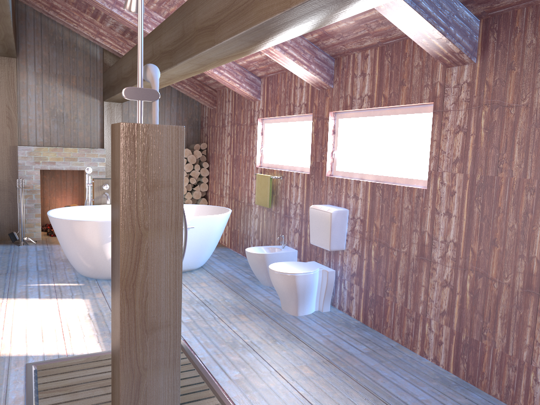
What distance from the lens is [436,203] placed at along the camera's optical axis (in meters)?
3.11

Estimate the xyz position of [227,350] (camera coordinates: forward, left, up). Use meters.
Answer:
(3.24, 0.29, -1.02)

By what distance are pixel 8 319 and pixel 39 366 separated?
97 centimetres

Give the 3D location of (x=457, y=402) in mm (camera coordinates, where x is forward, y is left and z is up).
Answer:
(2672, -1071, -1144)

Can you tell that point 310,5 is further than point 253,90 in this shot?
No

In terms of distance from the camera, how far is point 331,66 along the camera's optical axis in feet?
13.6

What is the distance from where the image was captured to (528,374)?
8.37 feet

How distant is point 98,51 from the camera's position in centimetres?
676

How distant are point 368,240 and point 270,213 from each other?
1792mm

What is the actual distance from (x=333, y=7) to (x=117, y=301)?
1.50 m

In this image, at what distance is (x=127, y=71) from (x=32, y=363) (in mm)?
3300

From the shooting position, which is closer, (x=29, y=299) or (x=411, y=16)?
(x=411, y=16)

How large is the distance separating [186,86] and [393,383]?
5.10m

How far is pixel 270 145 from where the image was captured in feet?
18.8

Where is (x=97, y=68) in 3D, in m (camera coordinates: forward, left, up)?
(6.78, 2.50, 1.95)

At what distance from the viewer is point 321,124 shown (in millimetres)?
4351

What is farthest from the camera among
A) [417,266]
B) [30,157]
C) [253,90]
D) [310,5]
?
[30,157]

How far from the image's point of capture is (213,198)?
23.2 feet

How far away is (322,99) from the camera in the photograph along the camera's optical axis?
4331mm

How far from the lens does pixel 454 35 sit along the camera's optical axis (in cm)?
271

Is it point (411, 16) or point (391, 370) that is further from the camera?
point (391, 370)

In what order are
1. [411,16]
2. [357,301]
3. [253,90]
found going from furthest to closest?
[253,90]
[357,301]
[411,16]

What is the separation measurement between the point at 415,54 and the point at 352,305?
206cm
